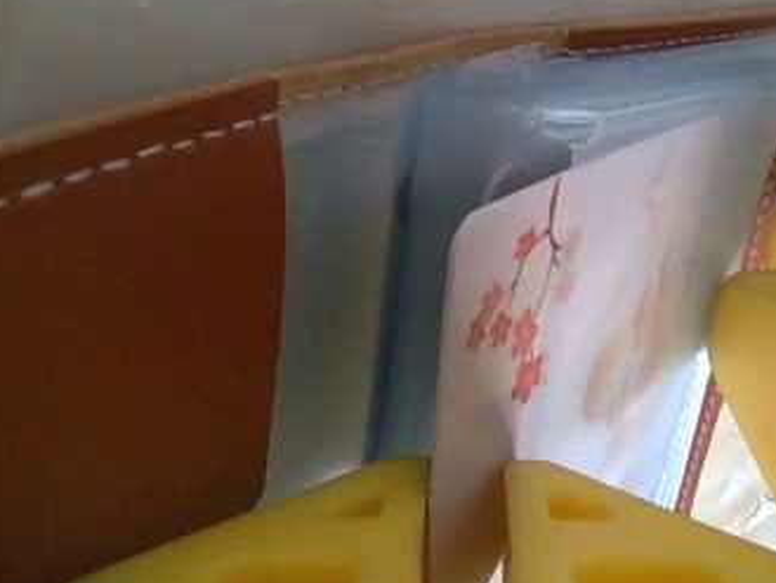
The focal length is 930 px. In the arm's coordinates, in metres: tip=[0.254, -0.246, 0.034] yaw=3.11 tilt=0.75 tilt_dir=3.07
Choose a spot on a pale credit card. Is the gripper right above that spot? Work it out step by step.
Pale credit card: pixel (550, 298)
Spot straight below the gripper: (413, 460)
Error right in the picture ≈ 0.013 m
Error up in the picture ≈ 0.017 m
Picture right, in the arm's axes = (cos(yaw), sin(yaw)) = (cos(3.11), sin(3.11)) = (-1.000, 0.032)
Picture up, in the arm's axes = (-sin(yaw), cos(yaw)) = (-0.032, -1.000)
Move = error right * picture right + error up * picture up = 0.013 * (-1.000, 0.032) + 0.017 * (-0.032, -1.000) = (-0.014, -0.017) m
New position = tip + move = (0.254, -0.246) + (-0.014, -0.017) = (0.240, -0.263) m
Length of the move = sqrt((-0.014)^2 + (-0.017)^2) = 0.022 m
Lined up (within 0.02 m)? 0.022 >= 0.02, so no
